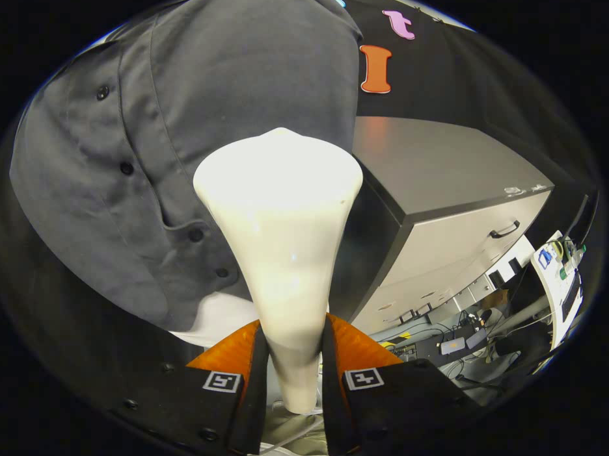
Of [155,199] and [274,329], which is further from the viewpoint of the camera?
[155,199]

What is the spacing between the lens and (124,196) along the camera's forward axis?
159 mm

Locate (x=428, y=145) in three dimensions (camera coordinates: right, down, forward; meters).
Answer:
(0.207, -0.158, 0.286)

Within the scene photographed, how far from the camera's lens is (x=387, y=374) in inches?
2.34

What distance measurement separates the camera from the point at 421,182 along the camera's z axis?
0.682 ft

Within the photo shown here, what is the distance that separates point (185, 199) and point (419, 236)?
0.243 m

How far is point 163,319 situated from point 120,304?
91mm

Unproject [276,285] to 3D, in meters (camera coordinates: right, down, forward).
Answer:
(-0.015, 0.035, 0.110)

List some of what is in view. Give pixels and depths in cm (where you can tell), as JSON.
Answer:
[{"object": "grey shirt", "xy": [210, 109], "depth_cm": 14.2}, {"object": "grey cabinet", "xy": [451, 206], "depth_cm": 18.1}, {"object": "white steamer", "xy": [281, 206]}]

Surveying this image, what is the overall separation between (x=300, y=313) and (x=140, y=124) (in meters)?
0.217

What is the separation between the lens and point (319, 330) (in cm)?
11.7

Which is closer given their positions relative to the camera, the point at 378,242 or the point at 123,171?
the point at 123,171

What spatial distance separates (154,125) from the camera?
5.15 inches

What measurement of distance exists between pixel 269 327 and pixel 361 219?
7.48 inches

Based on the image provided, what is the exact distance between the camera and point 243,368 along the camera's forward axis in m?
0.074

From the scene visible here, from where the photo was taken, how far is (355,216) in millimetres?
273

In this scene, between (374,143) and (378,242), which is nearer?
(378,242)

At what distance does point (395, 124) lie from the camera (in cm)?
35.7
